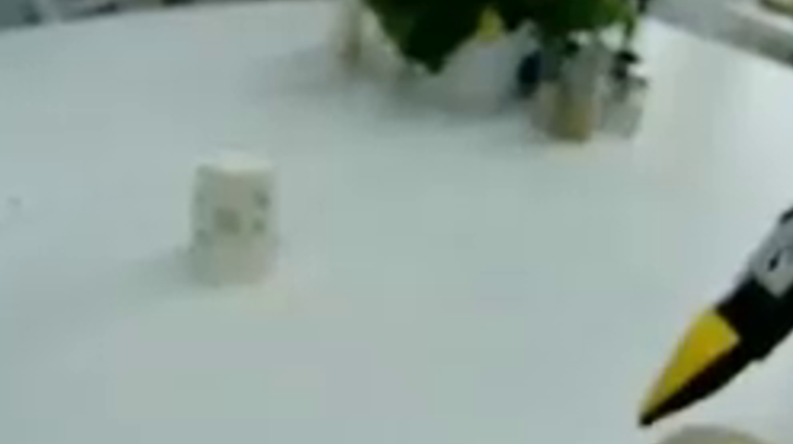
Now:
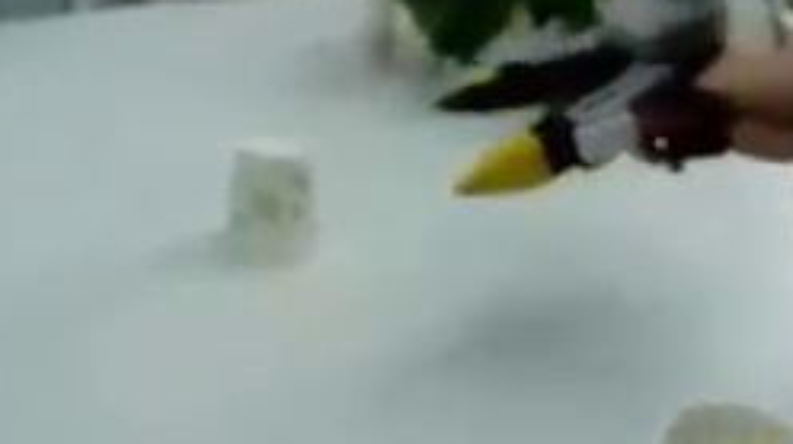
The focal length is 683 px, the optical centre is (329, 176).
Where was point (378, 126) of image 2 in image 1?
[347, 135]
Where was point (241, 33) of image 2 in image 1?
[211, 42]
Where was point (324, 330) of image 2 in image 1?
[292, 348]
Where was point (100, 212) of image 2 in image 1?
[65, 229]
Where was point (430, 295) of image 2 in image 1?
[400, 309]
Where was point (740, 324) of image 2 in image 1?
hidden
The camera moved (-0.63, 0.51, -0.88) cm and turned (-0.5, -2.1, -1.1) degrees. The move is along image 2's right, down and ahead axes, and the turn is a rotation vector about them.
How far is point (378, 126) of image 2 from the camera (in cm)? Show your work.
Same point in image 1: (347, 135)
Lens distortion: small
With the camera's turn undone = (347, 135) rotated by (0.5, 2.1, 1.1) degrees = (373, 130)
Parallax in x = 373 − 378 = -5 px, too small to triangulate
Depth by eye ≈ 73.9 cm
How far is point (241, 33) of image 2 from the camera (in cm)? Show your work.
Same point in image 1: (211, 42)
Lens distortion: small
With the camera's turn undone = (211, 42) rotated by (0.5, 2.1, 1.1) degrees = (239, 35)
Parallax in x = 239 − 241 = -2 px, too small to triangulate
Depth by eye ≈ 104.1 cm
